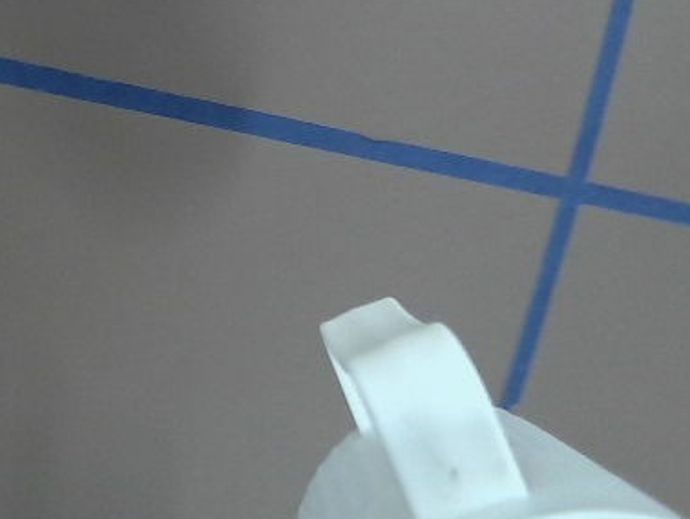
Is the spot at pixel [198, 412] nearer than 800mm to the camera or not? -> Yes.
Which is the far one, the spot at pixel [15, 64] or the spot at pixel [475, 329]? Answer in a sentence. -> The spot at pixel [475, 329] lies farther out.
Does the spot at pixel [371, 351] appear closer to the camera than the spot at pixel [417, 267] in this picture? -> Yes.
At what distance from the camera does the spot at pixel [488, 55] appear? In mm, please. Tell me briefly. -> 363mm from the camera.
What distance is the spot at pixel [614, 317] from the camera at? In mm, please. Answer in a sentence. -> That's 405mm.
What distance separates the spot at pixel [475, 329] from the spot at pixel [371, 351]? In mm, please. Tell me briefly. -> Looks like 219mm.
